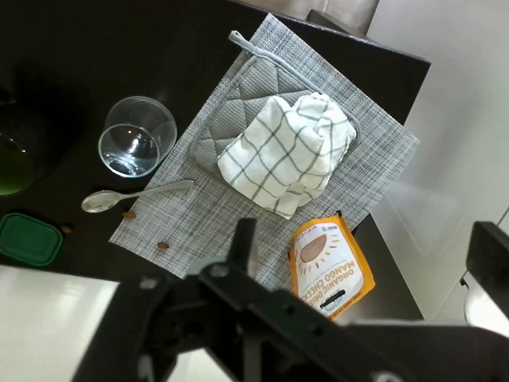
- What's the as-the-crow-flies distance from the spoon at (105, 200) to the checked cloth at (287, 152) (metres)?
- Best guess: 0.299m.
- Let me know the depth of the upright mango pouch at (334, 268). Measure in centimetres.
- Roughly 58.0cm from the viewpoint.
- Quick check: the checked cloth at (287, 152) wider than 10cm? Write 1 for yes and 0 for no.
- 1
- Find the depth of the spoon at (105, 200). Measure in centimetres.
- 61.1cm.
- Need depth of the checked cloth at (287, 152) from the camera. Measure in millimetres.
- The depth is 528mm.
